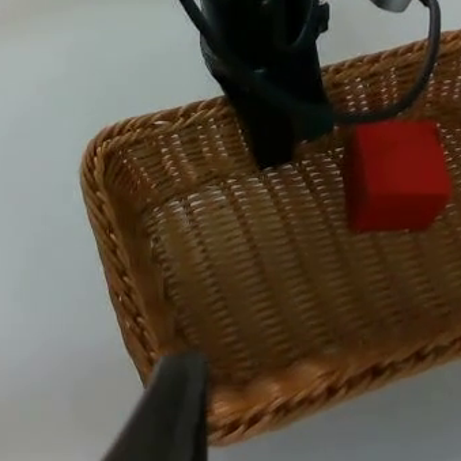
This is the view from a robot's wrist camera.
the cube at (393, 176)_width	61mm
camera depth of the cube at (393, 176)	473mm
